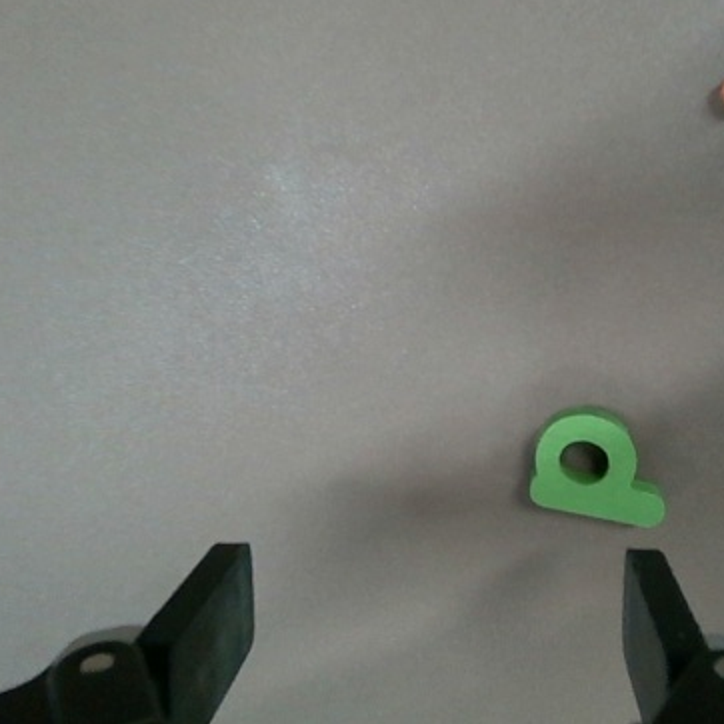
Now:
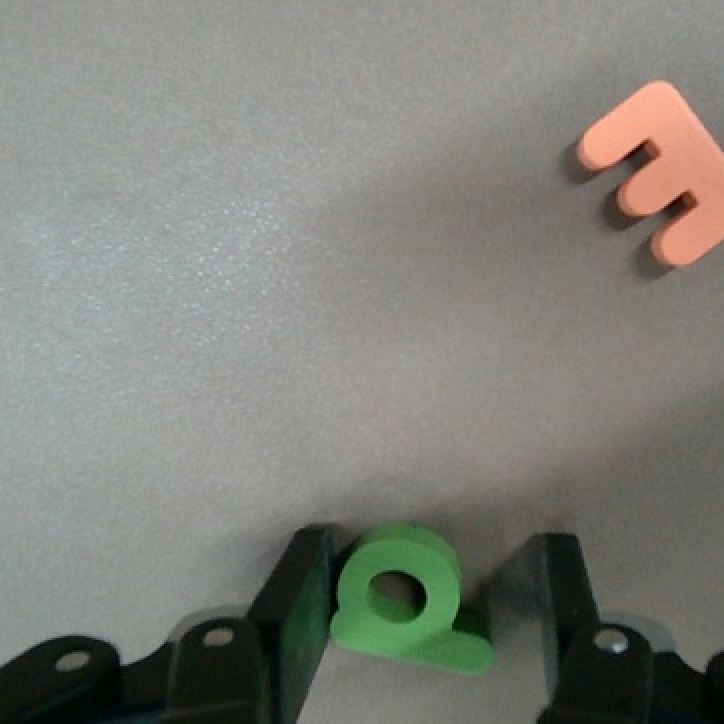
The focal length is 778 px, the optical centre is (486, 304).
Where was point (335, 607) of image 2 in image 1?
[533, 472]
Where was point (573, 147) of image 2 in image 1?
[719, 89]
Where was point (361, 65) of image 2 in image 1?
[542, 31]
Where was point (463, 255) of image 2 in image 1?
[629, 182]
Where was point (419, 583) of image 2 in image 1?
[602, 450]
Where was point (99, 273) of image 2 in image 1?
[334, 210]
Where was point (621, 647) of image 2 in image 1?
on the gripper
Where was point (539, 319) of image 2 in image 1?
[693, 233]
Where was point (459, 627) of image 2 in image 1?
[636, 486]
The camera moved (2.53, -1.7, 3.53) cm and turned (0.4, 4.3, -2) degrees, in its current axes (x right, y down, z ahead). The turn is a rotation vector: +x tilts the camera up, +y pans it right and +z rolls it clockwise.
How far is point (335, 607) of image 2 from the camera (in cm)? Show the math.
Match in image 1: (533, 472)
Lens distortion: small
With the camera's turn undone = (533, 472) rotated by (-0.4, -4.3, 2) degrees = (469, 478)
Parallax in x = 469 - 335 = 134 px
Pixels from centre = 469 - 486 = -17 px
Depth = (focal length * move right - pixels from centre * move ahead) / parallax = (778 * 2.53 - (-17) * 3.53) / 134 = (1968.34 - (-60.01)) / 134 = 2028.35 / 134 = 15.1 cm
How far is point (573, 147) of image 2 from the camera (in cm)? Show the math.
Match in image 1: (719, 89)
Lens distortion: small
With the camera's turn undone = (719, 89) rotated by (-0.4, -4.3, 2) degrees = (663, 106)
Parallax in x = 663 - 573 = 90 px
Pixels from centre = 663 - 486 = 177 px
Depth = (focal length * move right - pixels from centre * move ahead) / parallax = (778 * 2.53 - 177 * 3.53) / 90 = (1968.34 - 624.81) / 90 = 1343.53 / 90 = 14.9 cm
